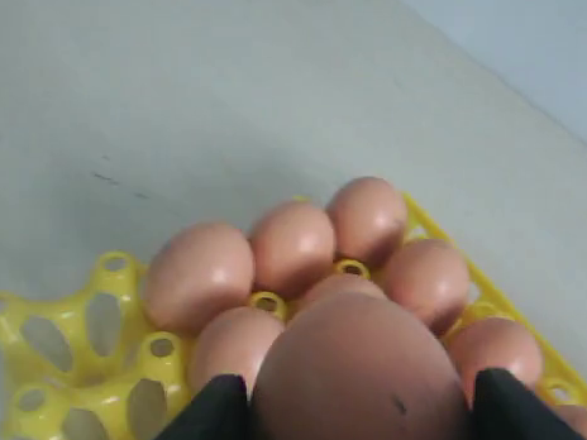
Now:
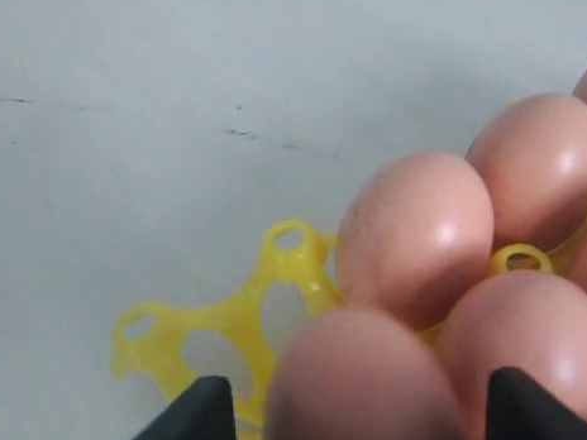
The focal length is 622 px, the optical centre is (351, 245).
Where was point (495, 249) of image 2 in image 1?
[252, 292]
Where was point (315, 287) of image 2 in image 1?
[126, 299]
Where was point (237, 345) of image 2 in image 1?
[64, 332]
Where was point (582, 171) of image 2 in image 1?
[314, 254]
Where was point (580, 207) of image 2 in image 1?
[309, 275]
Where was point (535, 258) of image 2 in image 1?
[275, 302]
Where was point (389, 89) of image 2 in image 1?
[226, 166]
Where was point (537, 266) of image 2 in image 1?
[273, 307]
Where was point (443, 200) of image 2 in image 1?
[219, 256]
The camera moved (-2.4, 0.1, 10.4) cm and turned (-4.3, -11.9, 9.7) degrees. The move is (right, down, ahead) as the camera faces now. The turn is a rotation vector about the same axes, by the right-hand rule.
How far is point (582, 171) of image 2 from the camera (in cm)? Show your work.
Same point in image 1: (314, 254)
Lens distortion: small
Corrected for the turn = (314, 254) rotated by (4.3, 11.9, -9.7) degrees = (441, 202)
Disparity in x = 441 - 582 = -141 px
Pixels from centre = 441 - 351 = 90 px
Depth = (focal length · move right - pixels from centre · move ahead) / disparity = (622 · (-2.4) - 90 · 10.4) / (-141) = (-1492.8 - 936) / (-141) = -2428.8 / (-141) = 17.2 cm
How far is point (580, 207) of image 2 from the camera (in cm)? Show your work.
Same point in image 1: (309, 275)
Lens distortion: small
Corrected for the turn = (309, 275) rotated by (4.3, 11.9, -9.7) degrees = (440, 224)
Disparity in x = 440 - 580 = -140 px
Pixels from centre = 440 - 351 = 89 px
Depth = (focal length · move right - pixels from centre · move ahead) / disparity = (622 · (-2.4) - 89 · 10.4) / (-140) = (-1492.8 - 925.6) / (-140) = -2418.4 / (-140) = 17.3 cm
